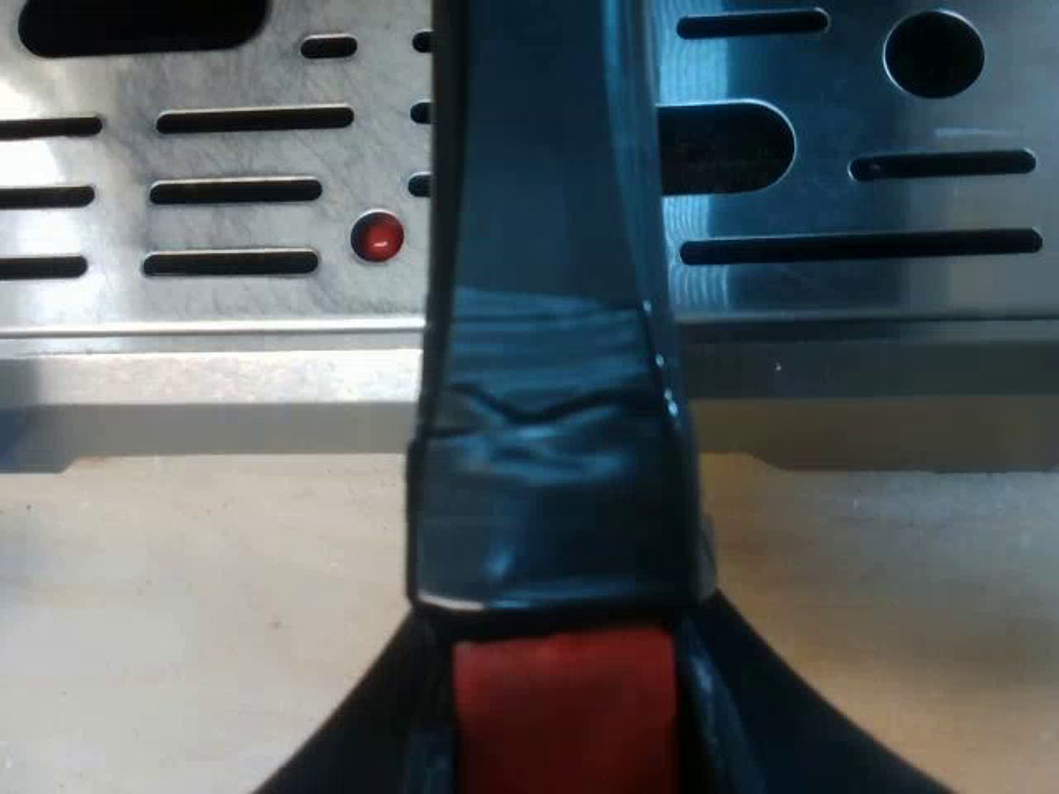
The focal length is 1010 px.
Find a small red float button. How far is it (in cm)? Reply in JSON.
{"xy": [378, 235], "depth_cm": 20.6}
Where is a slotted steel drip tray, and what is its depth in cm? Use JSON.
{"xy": [861, 166], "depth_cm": 19.6}
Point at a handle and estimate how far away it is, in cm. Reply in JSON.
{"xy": [546, 331], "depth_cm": 9.0}
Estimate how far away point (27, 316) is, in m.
0.210
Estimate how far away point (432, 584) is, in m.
0.087
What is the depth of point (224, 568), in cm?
25.4
